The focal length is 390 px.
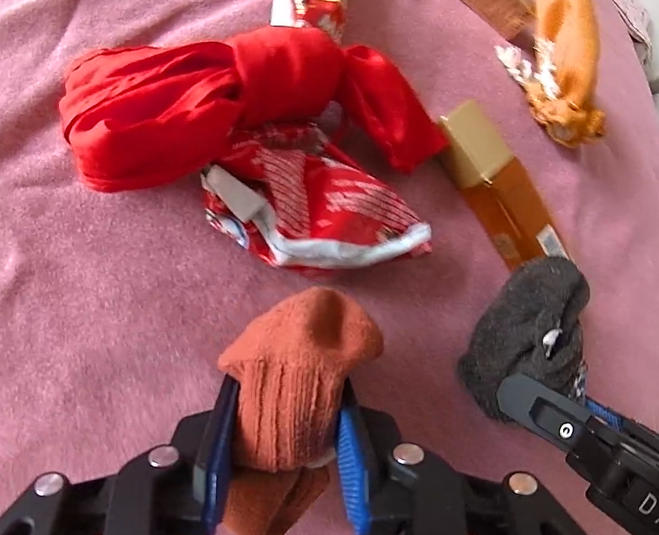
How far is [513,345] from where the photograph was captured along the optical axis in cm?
14.2

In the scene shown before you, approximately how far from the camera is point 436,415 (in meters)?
0.161

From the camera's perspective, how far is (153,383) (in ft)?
0.395

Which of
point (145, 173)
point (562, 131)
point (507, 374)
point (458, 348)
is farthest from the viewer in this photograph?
point (562, 131)

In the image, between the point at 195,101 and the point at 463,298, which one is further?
the point at 463,298

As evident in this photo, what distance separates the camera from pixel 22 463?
0.092 meters

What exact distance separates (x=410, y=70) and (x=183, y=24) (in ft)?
0.400

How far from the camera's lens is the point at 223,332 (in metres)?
0.134

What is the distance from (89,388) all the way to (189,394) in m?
0.037

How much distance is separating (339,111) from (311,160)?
45 mm

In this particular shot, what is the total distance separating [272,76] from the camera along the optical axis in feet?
0.377

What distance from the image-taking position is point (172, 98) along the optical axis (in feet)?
0.316

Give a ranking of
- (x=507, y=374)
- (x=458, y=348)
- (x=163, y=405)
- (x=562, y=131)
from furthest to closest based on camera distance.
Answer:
(x=562, y=131) > (x=458, y=348) > (x=507, y=374) > (x=163, y=405)

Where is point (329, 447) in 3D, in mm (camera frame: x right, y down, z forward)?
(1, 50, 99)

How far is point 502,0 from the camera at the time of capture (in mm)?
213

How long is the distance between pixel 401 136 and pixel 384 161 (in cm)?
2.4

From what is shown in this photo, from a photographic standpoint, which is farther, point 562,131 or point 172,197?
point 562,131

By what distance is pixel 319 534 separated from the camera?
131 millimetres

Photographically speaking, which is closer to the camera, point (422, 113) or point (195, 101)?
point (195, 101)

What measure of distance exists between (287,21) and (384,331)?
143 mm

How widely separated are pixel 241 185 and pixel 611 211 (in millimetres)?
302

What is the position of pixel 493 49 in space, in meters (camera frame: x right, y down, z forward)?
(0.124, -0.159, 0.231)

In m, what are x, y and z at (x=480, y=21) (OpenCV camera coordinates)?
(0.120, -0.187, 0.234)
